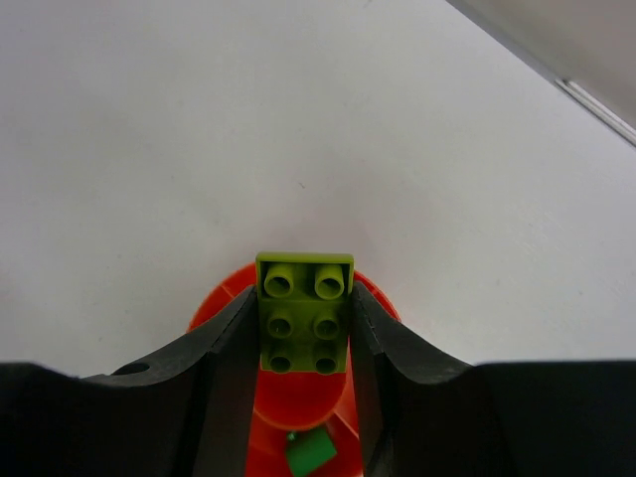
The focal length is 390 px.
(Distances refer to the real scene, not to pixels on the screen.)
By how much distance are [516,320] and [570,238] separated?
10.1cm

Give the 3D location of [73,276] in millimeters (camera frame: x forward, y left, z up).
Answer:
(355, 225, -32)

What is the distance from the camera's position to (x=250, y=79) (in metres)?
0.41

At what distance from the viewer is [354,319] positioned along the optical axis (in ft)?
0.39

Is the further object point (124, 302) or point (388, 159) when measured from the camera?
point (388, 159)

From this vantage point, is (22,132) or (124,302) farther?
(22,132)

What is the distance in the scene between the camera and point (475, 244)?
371 mm

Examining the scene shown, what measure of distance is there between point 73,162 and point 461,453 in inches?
17.25

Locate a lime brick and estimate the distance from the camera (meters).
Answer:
(305, 298), 0.131 meters

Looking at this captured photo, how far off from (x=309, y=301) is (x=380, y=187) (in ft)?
0.89

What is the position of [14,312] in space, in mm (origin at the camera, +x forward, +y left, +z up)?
(346, 272, -63)

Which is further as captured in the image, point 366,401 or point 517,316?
point 517,316

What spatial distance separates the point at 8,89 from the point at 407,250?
436mm

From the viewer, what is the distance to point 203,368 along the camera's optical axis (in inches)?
2.95

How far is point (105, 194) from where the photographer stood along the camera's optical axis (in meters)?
0.37

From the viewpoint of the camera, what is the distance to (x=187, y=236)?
0.37 metres

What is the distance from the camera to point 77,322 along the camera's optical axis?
13.58 inches

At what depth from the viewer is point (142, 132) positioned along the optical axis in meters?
0.39
